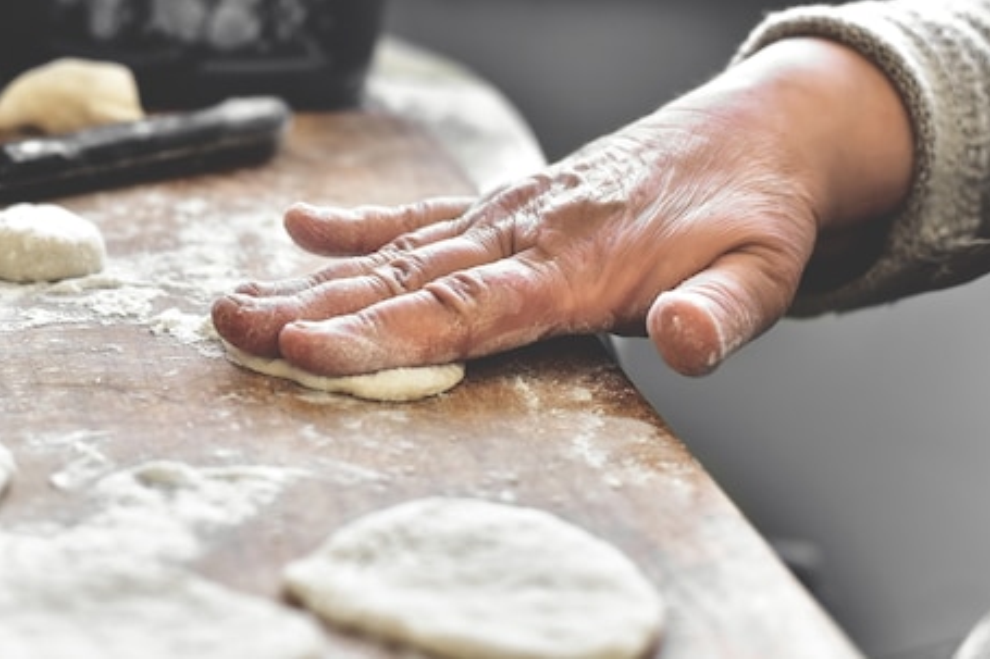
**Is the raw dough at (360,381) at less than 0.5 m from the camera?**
No.

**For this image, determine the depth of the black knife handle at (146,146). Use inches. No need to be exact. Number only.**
41

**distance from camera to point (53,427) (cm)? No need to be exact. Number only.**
81

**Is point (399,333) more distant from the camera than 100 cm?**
No.

